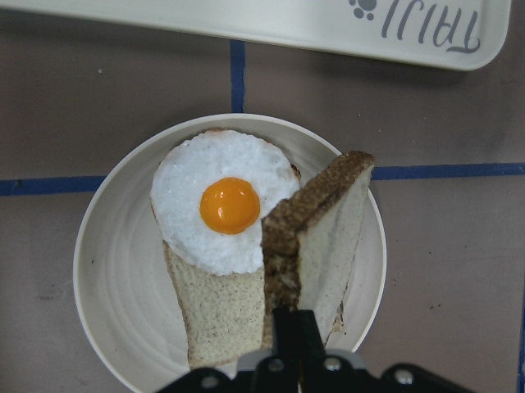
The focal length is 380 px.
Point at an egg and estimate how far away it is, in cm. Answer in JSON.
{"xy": [226, 201], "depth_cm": 22.6}
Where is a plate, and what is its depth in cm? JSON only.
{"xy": [107, 278], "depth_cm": 23.6}
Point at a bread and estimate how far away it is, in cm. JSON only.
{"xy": [328, 229], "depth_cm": 16.7}
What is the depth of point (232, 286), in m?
0.245
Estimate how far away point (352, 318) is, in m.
0.270
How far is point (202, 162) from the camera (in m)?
0.228
